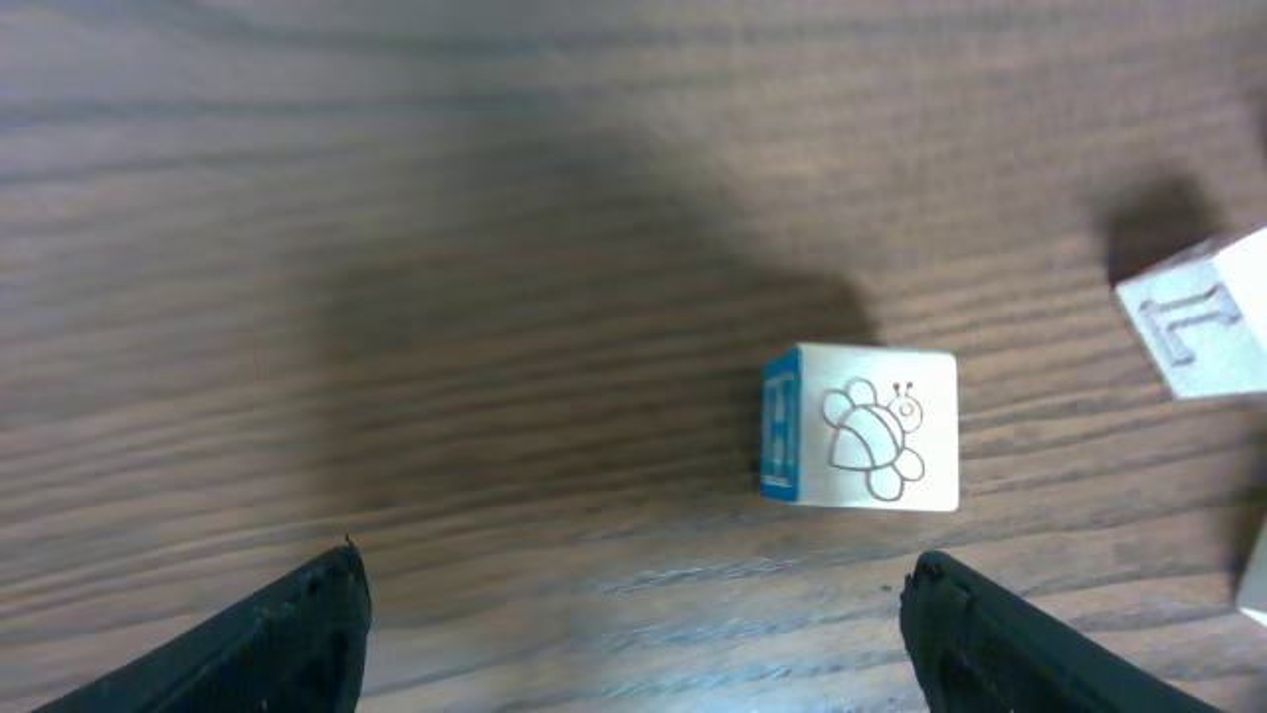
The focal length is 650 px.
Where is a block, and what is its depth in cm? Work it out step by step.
Position in the image: (860, 403)
Edges: (858, 505), (865, 347)
Size in the image = sqrt((865 - 858)^2 + (505 - 347)^2) = 158 px
Physical size ≈ 2.9 cm
Depth = focal length * physical size / size in the image = 650 * 2.9 / 158 = 11.9 cm
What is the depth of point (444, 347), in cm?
14.6
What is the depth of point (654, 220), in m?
0.154
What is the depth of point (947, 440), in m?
0.119
